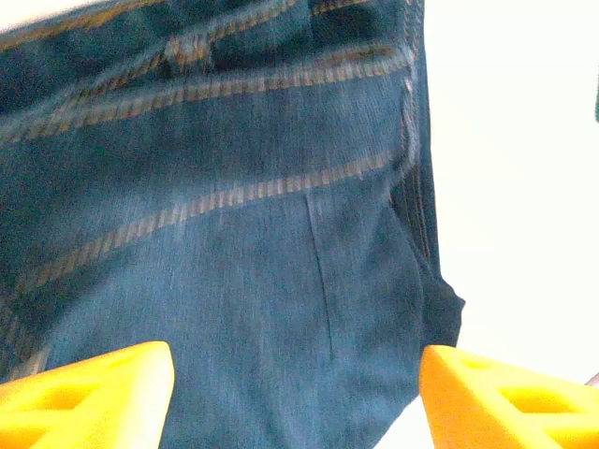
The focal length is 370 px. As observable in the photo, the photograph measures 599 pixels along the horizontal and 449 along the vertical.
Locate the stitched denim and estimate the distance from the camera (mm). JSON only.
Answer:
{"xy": [243, 282], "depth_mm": 169}

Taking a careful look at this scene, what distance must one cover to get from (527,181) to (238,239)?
252mm

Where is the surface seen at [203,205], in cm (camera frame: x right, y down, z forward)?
(-3.7, -0.9, 15.0)

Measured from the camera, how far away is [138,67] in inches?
5.22

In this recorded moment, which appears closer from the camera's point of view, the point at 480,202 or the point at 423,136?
the point at 423,136

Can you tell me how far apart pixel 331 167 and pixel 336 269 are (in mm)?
54

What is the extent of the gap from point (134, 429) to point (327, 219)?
13.1 cm

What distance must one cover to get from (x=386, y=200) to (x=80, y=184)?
0.489 feet

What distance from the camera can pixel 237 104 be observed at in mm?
151

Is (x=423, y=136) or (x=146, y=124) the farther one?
(x=423, y=136)

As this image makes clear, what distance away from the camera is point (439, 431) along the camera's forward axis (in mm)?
84

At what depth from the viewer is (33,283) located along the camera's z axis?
125mm

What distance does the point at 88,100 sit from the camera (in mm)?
125

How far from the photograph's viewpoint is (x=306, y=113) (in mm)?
165

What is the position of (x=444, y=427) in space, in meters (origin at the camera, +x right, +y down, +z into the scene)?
(0.033, 0.044, 0.081)

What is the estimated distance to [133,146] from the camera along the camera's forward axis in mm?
134

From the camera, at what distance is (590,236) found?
38.7 cm
